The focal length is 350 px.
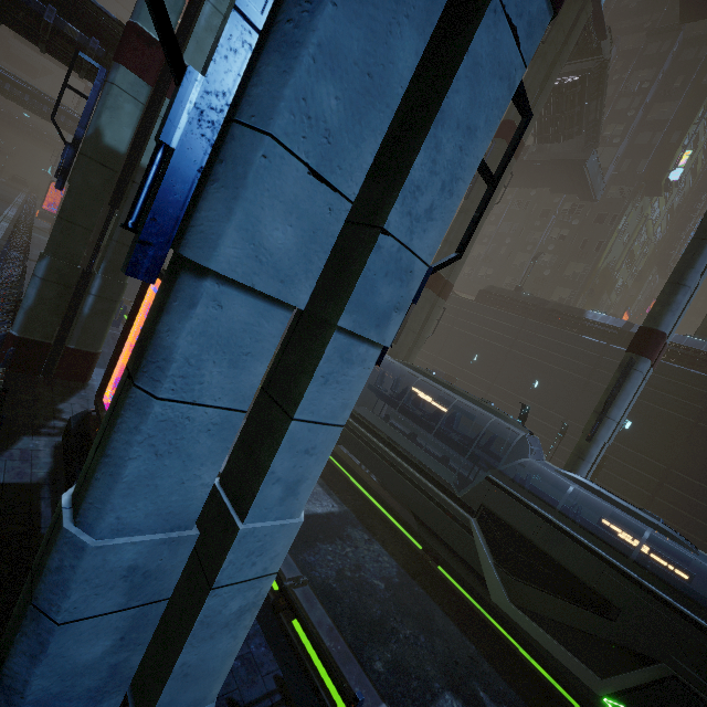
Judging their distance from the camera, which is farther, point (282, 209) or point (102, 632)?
point (102, 632)

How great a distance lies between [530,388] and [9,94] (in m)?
52.7

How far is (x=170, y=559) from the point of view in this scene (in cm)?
286

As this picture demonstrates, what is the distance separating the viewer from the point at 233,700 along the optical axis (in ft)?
17.1

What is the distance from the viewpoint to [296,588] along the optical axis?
322 inches

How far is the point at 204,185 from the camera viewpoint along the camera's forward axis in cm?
225

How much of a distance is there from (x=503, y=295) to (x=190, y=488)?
107ft

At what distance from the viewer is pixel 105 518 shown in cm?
245

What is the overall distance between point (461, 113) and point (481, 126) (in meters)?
0.32

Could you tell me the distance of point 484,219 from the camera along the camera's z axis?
827 inches

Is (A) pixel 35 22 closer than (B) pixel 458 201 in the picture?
No

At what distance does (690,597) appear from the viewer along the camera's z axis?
930cm

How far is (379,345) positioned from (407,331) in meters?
17.3

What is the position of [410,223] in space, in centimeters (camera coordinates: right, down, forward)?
(50, -115, 312)

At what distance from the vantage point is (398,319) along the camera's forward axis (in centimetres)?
350

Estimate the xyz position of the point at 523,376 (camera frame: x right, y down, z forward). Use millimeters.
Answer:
(13574, 1813, 28297)

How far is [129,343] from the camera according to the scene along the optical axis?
8.70 metres

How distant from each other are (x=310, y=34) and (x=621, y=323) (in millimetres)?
30304

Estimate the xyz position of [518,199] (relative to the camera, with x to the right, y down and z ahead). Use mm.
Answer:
(20118, -18773, 43062)

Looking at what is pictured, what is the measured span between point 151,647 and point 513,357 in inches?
1166

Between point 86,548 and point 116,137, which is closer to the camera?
point 86,548

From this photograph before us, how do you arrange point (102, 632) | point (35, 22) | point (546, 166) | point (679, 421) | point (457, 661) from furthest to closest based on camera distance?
point (546, 166)
point (679, 421)
point (35, 22)
point (457, 661)
point (102, 632)

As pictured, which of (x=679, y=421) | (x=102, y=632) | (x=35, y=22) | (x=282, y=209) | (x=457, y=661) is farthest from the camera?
(x=679, y=421)
